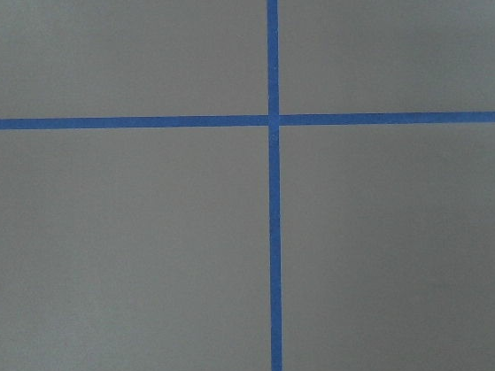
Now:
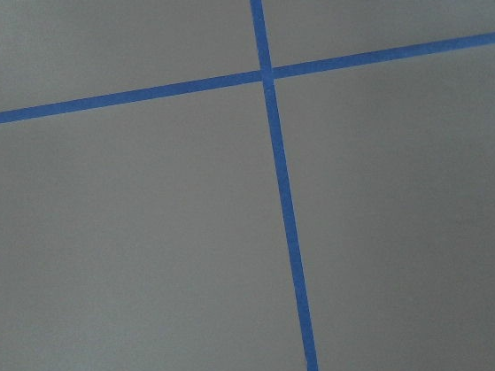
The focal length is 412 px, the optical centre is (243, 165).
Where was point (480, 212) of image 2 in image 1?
[456, 278]
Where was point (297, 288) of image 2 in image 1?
[273, 325]
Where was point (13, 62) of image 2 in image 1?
[37, 73]
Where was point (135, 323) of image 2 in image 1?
[116, 336]
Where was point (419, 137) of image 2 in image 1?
[408, 200]
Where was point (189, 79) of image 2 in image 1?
[200, 113]
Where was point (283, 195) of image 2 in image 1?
[273, 236]
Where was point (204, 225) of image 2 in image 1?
[194, 253]
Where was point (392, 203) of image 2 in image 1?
[374, 258]
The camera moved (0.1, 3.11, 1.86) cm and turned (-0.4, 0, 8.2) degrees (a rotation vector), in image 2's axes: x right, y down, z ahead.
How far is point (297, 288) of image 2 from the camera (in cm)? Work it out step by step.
Match in image 1: (273, 325)
Lens distortion: small
Without the rotation = (273, 325) rotated by (0.4, 0, -8.2) degrees = (295, 316)
Shift in y = 316 - 288 = 28 px
Pixels from centre = 316 - 165 = 151 px
Depth = (focal length * move down - pixels from centre * move ahead) / shift = (412 * 3.11 - 151 * 1.86) / 28 = (1281.32 - 280.86) / 28 = 1000.46 / 28 = 35.7 cm
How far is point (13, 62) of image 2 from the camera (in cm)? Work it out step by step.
Match in image 1: (37, 73)
Lens distortion: small
Without the rotation = (37, 73) rotated by (0.4, 0, -8.2) degrees = (25, 100)
Shift in y = 100 - 62 = 38 px
Pixels from centre = 100 - 165 = -65 px
Depth = (focal length * move down - pixels from centre * move ahead) / shift = (412 * 3.11 - (-65) * 1.86) / 38 = (1281.32 - (-120.9)) / 38 = 1402.22 / 38 = 36.9 cm
